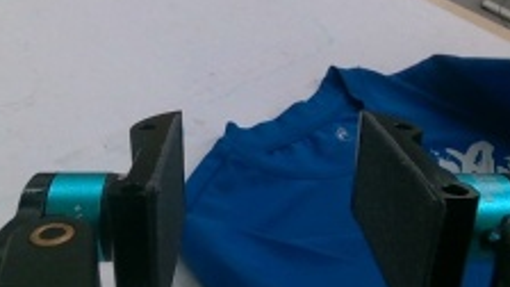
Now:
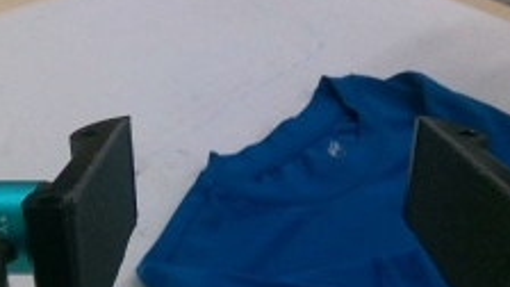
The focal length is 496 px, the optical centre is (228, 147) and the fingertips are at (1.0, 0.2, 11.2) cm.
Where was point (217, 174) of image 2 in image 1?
[233, 142]
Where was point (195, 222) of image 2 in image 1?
[212, 182]
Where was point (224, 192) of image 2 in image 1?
[239, 159]
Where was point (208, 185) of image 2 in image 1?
[225, 151]
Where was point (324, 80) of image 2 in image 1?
[332, 70]
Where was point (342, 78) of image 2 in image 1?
[349, 70]
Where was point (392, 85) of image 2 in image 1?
[395, 81]
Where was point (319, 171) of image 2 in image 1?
[327, 152]
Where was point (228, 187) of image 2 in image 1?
[243, 156]
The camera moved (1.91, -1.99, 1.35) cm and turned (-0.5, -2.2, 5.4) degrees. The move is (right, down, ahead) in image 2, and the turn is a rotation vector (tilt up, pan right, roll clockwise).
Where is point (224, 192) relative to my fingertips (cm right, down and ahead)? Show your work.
In image 1: (239, 159)
Lens distortion: small
Corrected for the turn = (239, 159) rotated by (0.5, 2.2, -5.4) degrees = (259, 153)
Parallax in y = 153 - 192 = -39 px
Pixels from centre = 153 - 147 = 6 px
Depth = (focal length × move down - pixels from centre × move ahead) / parallax = (496 × (-1.99) - 6 × 1.35) / (-39) = (-987.04 - 8.1) / (-39) = -995.14 / (-39) = 25.5 cm
Right of the camera = (x - centre x) × depth / focal length = (224 - 228) × 25.5 / 496 = -0.2 cm
Down from the camera = (y - centre y) × depth / focal length = (192 - 147) × 25.5 / 496 = 2.3 cm
From the fingertips = (right, down, depth) - fingertips = (-0.2, 2.3, 25.5) - (1.0, 0.2, 11.2) = (-1.2, 2.1, 14.3) cm
Would closing now pinch that exact spot? no
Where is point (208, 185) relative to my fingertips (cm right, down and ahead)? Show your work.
In image 1: (225, 151)
Lens distortion: small
Corrected for the turn = (225, 151) rotated by (0.5, 2.2, -5.4) degrees = (244, 146)
Parallax in y = 146 - 185 = -39 px
Pixels from centre = 146 - 147 = -1 px
Depth = (focal length × move down - pixels from centre × move ahead) / parallax = (496 × (-1.99) - (-1) × 1.35) / (-39) = (-987.04 - (-1.35)) / (-39) = -985.69 / (-39) = 25.3 cm
Right of the camera = (x - centre x) × depth / focal length = (208 - 228) × 25.3 / 496 = -1.0 cm
Down from the camera = (y - centre y) × depth / focal length = (185 - 147) × 25.3 / 496 = 1.9 cm
From the fingertips = (right, down, depth) - fingertips = (-1.0, 1.9, 25.3) - (1.0, 0.2, 11.2) = (-2.0, 1.7, 14.1) cm
Would closing now pinch that exact spot? no
